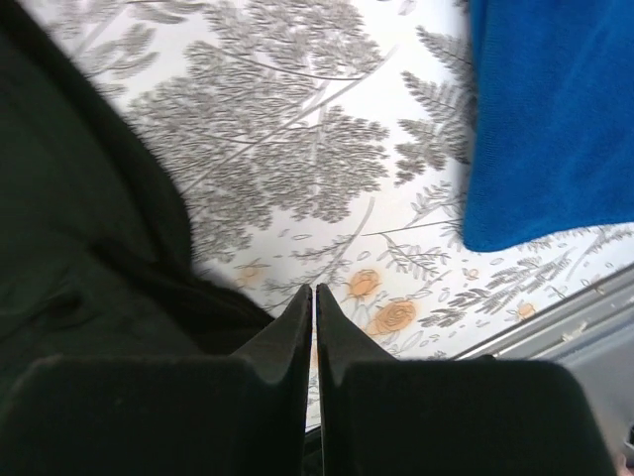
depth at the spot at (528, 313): 284 millimeters
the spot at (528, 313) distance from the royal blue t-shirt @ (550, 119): 160 millimeters
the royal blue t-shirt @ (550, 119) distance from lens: 177 millimeters
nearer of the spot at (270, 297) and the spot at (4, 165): the spot at (4, 165)
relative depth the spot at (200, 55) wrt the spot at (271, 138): -24 millimeters
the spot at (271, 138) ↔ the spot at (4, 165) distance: 103 millimeters
